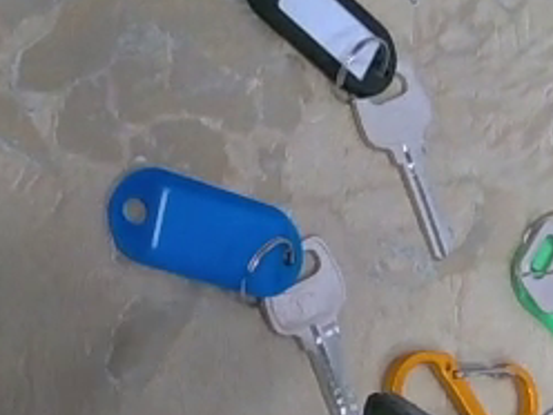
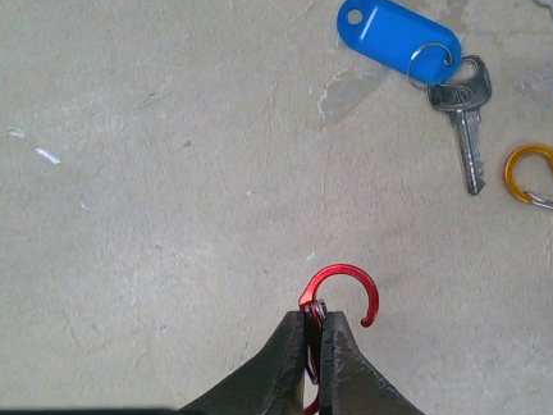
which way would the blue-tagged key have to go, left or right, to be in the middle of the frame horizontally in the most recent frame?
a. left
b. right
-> a. left
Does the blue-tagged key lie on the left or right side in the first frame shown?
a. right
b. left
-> b. left
